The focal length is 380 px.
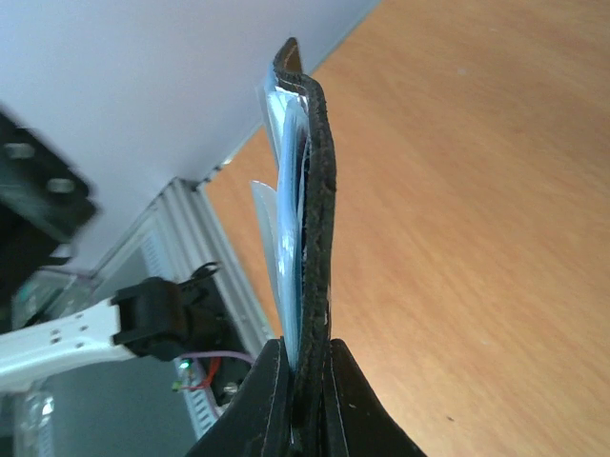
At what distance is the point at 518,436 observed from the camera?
319mm

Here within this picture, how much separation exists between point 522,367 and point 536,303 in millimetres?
59

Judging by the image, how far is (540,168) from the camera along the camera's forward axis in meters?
0.373

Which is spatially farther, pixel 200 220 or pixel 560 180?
pixel 200 220

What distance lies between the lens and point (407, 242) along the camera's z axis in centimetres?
42.7

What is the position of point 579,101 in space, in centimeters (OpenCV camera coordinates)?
(27.9, -12.5, 37.3)

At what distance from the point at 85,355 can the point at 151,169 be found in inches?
14.67

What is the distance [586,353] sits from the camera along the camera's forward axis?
0.311 meters

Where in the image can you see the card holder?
[315,189]

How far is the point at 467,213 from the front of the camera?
1.311ft

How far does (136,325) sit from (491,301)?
1.219 ft

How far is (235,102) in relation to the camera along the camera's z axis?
662mm

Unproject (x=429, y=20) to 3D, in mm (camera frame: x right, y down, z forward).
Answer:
(173, -279, 505)

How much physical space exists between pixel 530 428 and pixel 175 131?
63.1cm

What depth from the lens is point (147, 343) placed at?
0.414 meters

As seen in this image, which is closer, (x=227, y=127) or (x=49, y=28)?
(x=49, y=28)

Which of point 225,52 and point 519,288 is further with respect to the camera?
point 225,52

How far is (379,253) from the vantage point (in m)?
0.441
